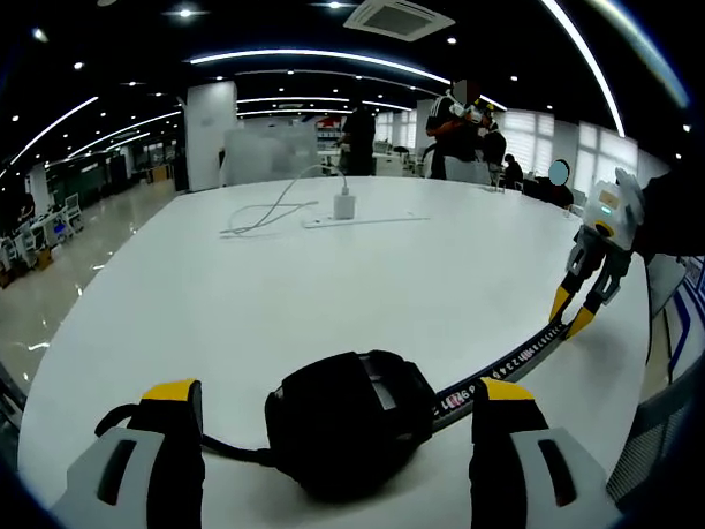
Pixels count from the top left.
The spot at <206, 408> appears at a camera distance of 14.0 centimetres.
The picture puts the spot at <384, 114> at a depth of 542.4 centimetres.
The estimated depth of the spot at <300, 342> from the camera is 21.6 centimetres.
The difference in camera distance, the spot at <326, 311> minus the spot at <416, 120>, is -523.9 centimetres.
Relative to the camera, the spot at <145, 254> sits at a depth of 35.6 centimetres.
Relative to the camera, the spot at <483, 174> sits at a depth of 135.3 centimetres.
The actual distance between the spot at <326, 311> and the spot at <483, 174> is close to 154.0 centimetres.
